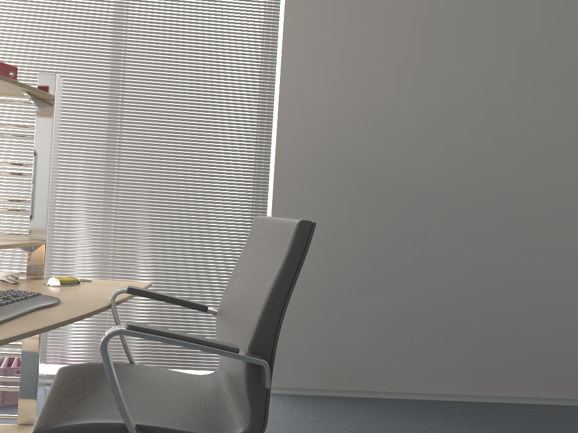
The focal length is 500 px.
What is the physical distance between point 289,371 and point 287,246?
1862mm

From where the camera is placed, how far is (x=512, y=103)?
3037mm

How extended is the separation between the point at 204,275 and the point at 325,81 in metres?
1.36

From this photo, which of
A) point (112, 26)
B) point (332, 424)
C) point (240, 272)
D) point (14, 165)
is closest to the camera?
point (240, 272)

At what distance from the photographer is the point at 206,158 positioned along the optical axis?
2.98m

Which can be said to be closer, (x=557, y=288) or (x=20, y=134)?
(x=20, y=134)

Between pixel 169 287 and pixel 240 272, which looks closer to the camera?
pixel 240 272

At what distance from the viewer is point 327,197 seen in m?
2.97

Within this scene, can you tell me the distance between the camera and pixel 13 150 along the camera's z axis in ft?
9.56

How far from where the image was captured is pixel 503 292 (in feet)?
10.00

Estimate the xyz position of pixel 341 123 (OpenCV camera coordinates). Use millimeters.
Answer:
(313, -551, 2968)

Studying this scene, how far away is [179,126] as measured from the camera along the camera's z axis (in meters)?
2.97

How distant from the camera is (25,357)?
6.65 ft

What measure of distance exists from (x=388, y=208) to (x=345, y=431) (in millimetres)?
1265

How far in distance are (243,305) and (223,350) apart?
251mm

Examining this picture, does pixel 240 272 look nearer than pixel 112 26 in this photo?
Yes

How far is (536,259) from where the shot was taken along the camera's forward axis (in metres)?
3.06

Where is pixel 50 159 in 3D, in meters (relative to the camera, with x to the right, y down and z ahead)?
(-0.97, -0.23, 2.03)

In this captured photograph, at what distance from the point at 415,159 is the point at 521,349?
1.34 meters

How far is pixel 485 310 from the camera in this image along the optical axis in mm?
3039

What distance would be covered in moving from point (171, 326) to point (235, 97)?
4.65 feet

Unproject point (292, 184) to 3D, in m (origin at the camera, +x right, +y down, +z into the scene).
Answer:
(0.02, -0.19, 2.95)

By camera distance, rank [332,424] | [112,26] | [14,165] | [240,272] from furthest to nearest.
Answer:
[112,26] → [332,424] → [14,165] → [240,272]
